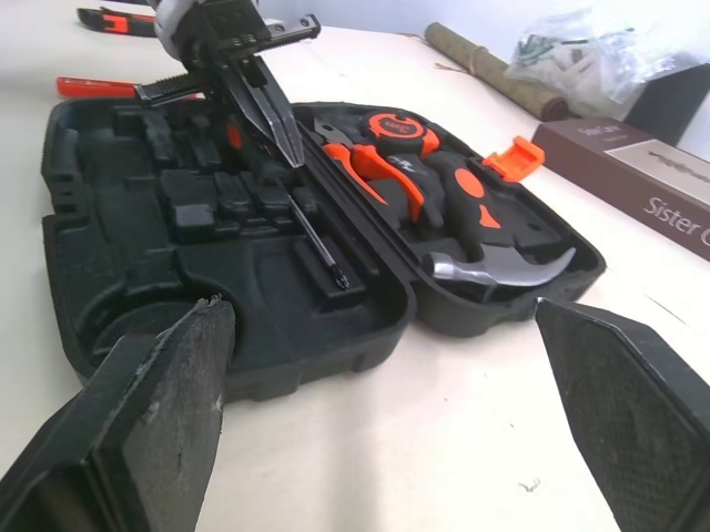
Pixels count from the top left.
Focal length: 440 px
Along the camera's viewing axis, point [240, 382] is 15.0 cm out.
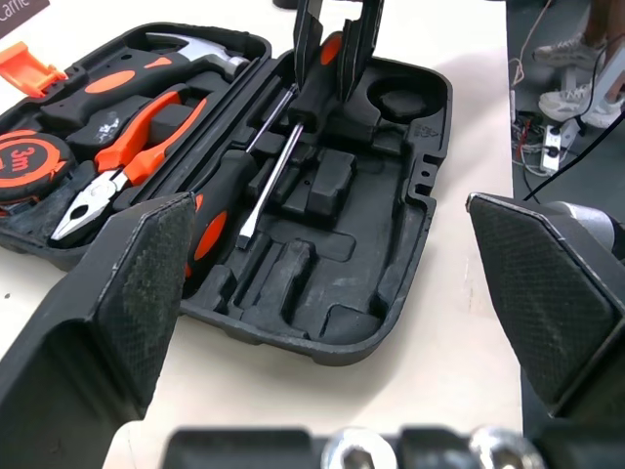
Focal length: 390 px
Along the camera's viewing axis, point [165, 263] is 7.7 cm out.
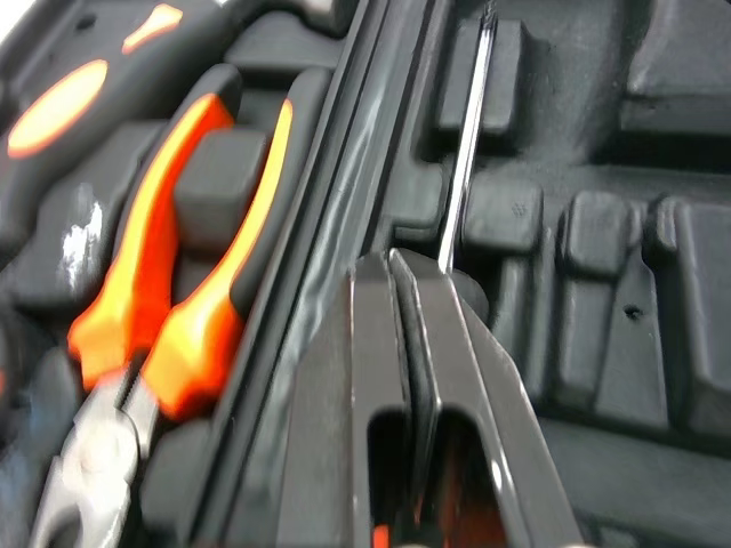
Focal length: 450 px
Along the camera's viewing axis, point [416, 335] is 6.4 cm out.
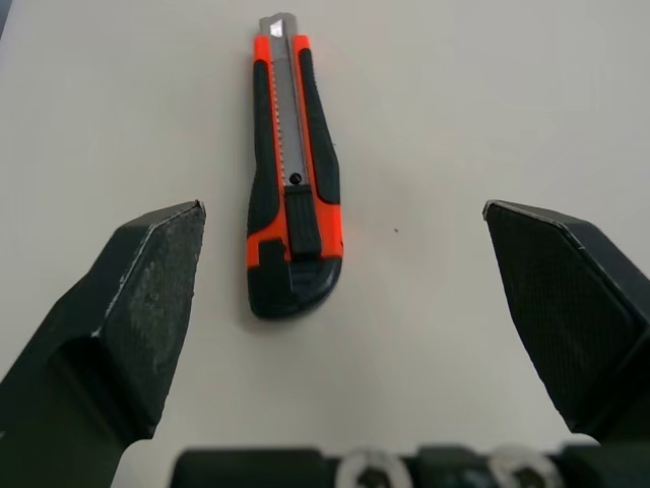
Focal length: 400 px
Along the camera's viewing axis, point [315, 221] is 17.0 cm out.
